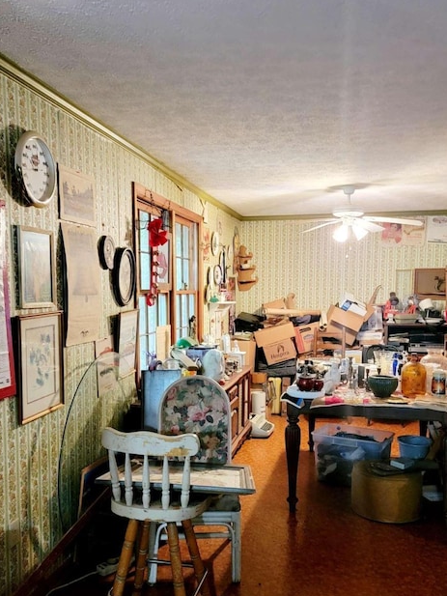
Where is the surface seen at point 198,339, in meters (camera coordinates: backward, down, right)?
(-5.10, 0.42, -0.25)

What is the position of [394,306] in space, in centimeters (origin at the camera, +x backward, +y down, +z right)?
(-647, 12, 217)

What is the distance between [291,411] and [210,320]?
2.32 meters

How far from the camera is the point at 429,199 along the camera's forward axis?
18.3 feet

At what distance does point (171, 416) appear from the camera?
2.67 m

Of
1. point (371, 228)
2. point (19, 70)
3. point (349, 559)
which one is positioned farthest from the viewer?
point (371, 228)

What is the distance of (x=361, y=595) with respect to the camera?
8.11ft

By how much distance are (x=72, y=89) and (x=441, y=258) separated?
16.9 ft

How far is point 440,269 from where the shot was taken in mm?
6396

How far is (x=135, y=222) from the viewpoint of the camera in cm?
369

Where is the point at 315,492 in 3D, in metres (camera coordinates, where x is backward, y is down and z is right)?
(-3.81, 1.48, 0.70)

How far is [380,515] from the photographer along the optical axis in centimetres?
328

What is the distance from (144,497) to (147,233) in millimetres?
2395

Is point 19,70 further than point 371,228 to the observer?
No

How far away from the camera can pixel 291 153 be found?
12.3 feet

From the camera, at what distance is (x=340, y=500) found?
365 cm

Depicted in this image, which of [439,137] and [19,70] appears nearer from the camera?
[19,70]

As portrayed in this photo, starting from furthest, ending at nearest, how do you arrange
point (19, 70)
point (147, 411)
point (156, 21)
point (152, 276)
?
1. point (152, 276)
2. point (147, 411)
3. point (19, 70)
4. point (156, 21)

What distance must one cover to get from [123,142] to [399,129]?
5.73ft

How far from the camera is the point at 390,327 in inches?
241

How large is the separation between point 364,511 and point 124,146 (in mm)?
2933

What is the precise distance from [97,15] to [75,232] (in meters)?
1.24

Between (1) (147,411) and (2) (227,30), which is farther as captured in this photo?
(1) (147,411)
